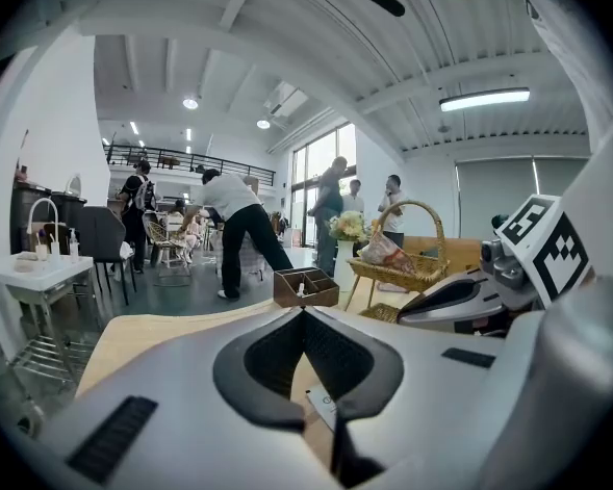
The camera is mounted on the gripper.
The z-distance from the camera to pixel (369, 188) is 3608 mm.
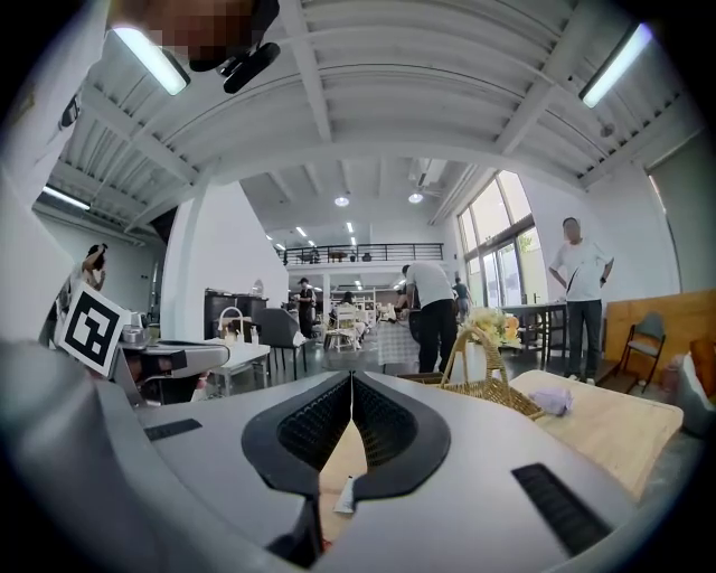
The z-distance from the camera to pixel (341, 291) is 6628 mm.
